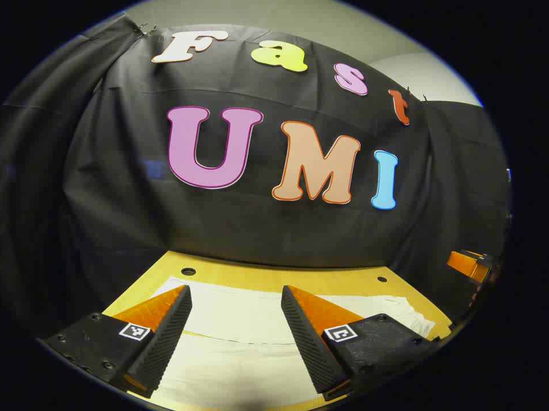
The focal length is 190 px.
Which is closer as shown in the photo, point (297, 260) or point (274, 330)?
point (274, 330)

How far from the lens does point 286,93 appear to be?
54.7 centimetres

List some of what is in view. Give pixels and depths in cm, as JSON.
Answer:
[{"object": "wooden worktop", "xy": [274, 278], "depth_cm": 63.5}]

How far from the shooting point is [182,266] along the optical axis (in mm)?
589

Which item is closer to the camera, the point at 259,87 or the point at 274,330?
the point at 274,330

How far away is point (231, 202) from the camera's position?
0.65 metres

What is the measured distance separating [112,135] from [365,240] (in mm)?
1192

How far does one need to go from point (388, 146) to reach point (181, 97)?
866 millimetres

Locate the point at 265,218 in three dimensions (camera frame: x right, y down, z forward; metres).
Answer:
(-0.033, 0.057, 0.685)

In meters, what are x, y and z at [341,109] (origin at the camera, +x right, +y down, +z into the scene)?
(0.280, -0.418, 0.595)

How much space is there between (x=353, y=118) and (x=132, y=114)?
0.86 meters

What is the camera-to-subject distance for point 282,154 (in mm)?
616

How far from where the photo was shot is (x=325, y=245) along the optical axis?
29.10 inches

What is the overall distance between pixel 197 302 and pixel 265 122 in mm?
689

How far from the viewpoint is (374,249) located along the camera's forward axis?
0.78 metres

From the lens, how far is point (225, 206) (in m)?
0.65

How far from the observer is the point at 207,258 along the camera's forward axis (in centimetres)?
70.3

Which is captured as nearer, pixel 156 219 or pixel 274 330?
pixel 274 330
